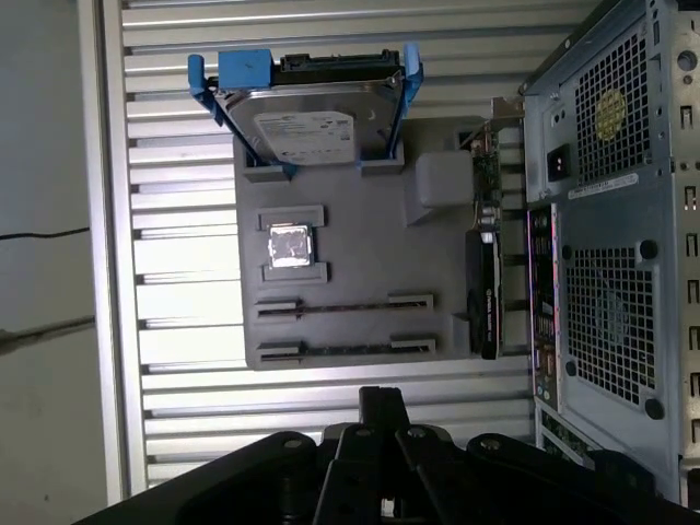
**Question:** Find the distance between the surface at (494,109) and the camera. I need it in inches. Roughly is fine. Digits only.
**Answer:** 10

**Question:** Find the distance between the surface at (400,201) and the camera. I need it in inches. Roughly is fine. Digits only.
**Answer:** 14

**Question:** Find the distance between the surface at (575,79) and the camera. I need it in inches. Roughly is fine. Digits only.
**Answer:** 12

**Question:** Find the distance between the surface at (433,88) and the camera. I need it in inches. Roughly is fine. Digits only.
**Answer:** 15

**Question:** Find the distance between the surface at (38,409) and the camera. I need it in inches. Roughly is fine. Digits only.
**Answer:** 47

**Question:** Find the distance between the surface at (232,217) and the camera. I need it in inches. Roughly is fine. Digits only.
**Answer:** 15

